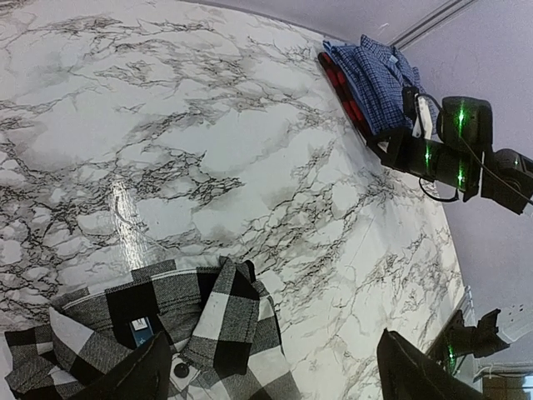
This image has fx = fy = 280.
(1) What's the approach distance from the fingertips to the black-and-white shirt at <210, 306>? No need to be exact.
Solution: ~9 cm
(2) Identify whether the black-and-white shirt at <210, 306> is left or right of the gripper in the image.
Solution: left
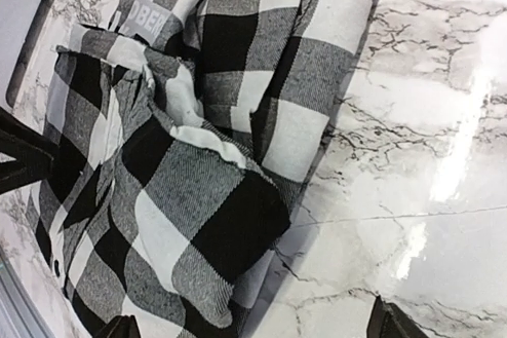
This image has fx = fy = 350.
(3) What's the approach distance from the fingertips to the cloth at <188, 111>? No need to be exact.
Solution: ~10 cm
(4) Identify whether the cloth at <188, 111> is left or right of the gripper in the image.
Solution: left
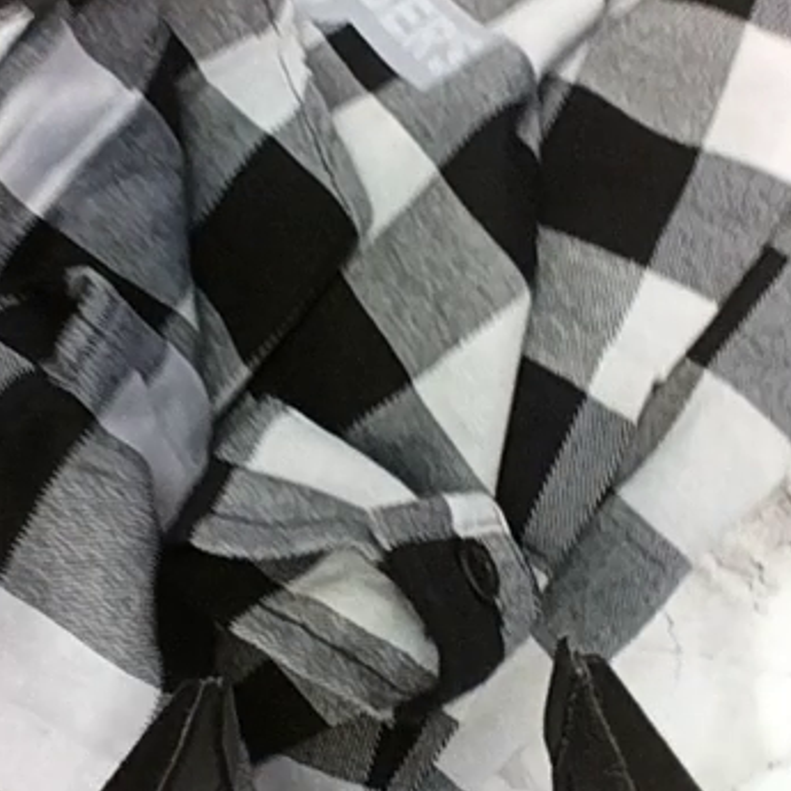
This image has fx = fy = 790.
(5) What's the approach distance from the fingertips to the cloth at <390, 296>? No need to be exact.
Solution: ~11 cm
